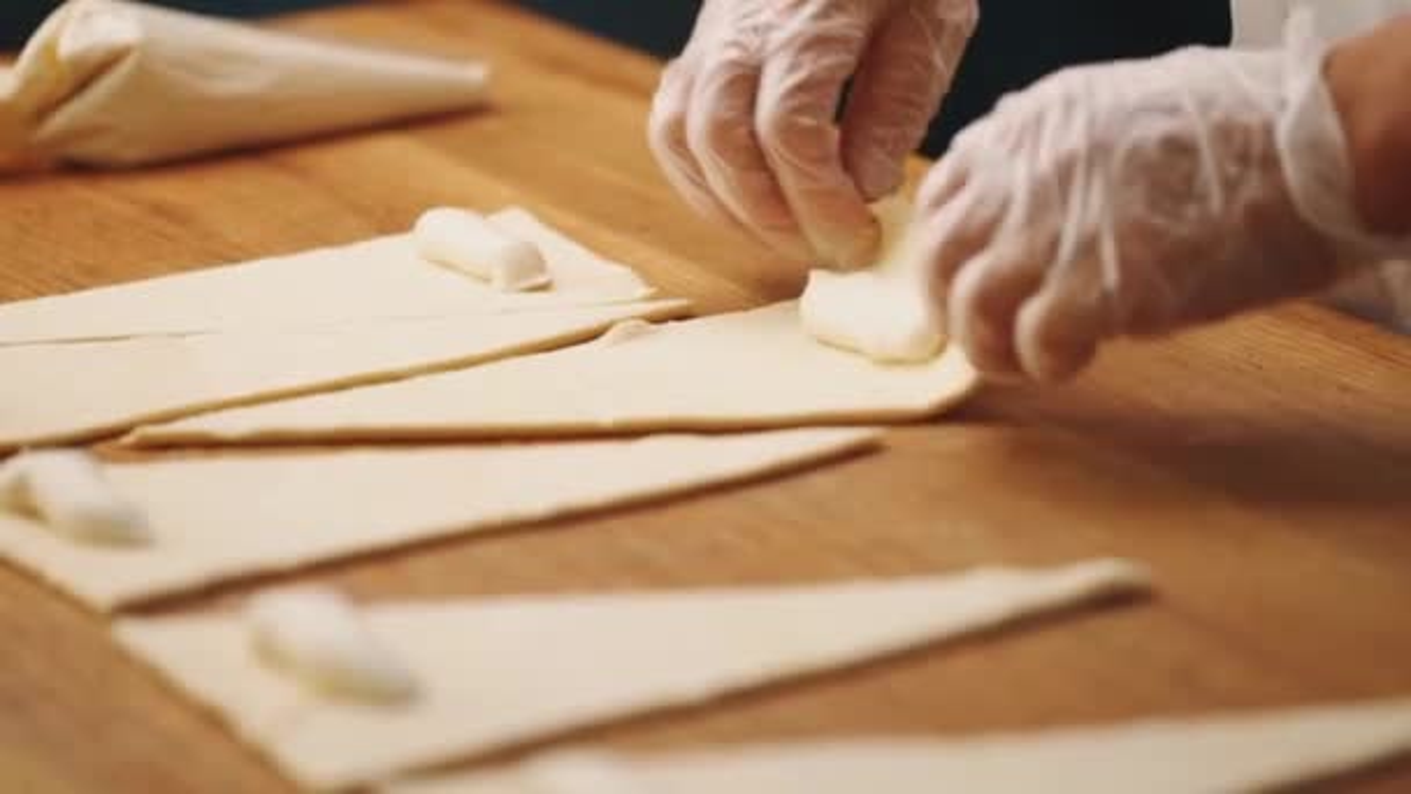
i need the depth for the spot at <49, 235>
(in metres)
That's 1.007 m.
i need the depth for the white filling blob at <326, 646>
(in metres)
That's 0.724 m.
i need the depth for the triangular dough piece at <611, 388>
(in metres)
That's 0.873 m.
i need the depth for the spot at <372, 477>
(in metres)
That's 0.829 m.
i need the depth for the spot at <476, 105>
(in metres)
That's 1.134 m.
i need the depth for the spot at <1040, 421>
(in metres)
That's 0.878 m.
